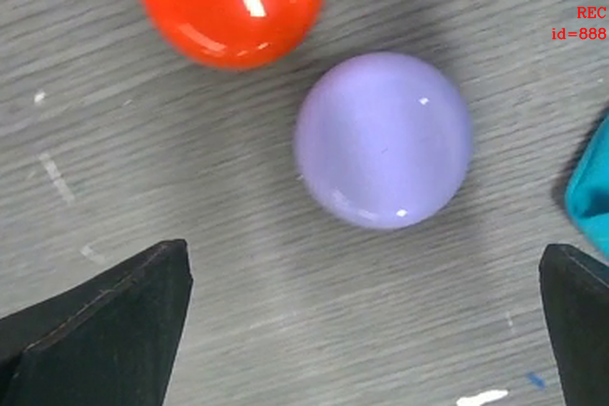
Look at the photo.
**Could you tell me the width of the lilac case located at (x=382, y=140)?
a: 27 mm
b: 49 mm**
b

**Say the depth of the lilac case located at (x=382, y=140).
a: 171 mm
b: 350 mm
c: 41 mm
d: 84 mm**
a

